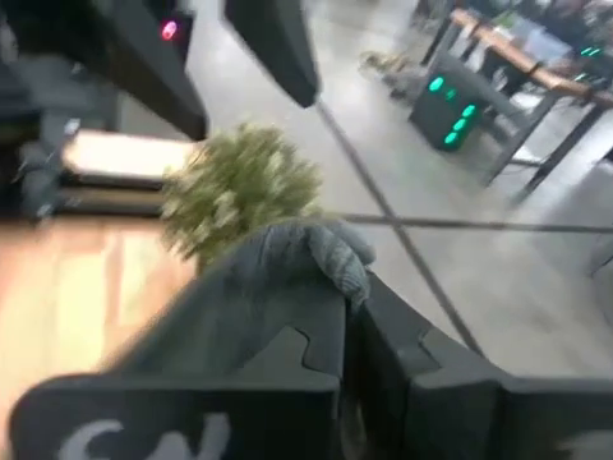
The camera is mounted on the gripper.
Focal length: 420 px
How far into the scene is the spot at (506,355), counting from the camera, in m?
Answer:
Estimated at 1.97 meters.
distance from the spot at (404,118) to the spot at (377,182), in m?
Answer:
About 1.25 meters apart.
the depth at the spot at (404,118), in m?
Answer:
Roughly 3.65 meters from the viewpoint.
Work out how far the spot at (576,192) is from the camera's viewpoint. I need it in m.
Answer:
Close to 3.84 meters.
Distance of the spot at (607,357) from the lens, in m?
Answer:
Roughly 2.24 meters.
